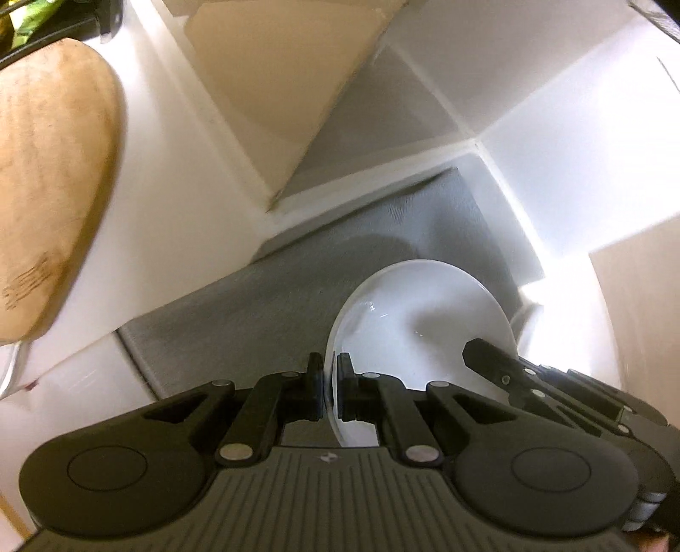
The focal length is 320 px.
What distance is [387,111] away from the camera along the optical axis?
12.7 centimetres

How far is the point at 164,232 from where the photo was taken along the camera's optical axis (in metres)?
0.175

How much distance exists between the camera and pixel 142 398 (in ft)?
0.478

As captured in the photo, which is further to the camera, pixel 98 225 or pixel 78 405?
pixel 98 225

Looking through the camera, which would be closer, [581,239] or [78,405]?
[78,405]

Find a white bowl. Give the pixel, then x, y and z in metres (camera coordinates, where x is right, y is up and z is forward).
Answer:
[417,314], at (0.050, -0.018, 0.179)

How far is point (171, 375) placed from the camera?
15.6 centimetres

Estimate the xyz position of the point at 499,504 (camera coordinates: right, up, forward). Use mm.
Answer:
(30, -39, 40)

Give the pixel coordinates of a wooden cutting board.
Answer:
(51,170)

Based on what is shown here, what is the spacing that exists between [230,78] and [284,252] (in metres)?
0.110

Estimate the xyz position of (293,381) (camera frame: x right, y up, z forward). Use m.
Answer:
(-0.013, -0.033, 0.104)

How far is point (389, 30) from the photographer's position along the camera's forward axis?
6.9cm

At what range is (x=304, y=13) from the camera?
0.075 m

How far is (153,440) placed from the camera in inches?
2.25

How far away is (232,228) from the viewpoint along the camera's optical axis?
0.598 feet

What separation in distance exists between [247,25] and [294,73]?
1.48 inches

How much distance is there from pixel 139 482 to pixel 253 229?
12.7 centimetres

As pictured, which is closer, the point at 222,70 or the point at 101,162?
the point at 222,70

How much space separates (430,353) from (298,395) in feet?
0.361

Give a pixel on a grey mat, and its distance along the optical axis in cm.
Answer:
[255,306], 18.4 cm
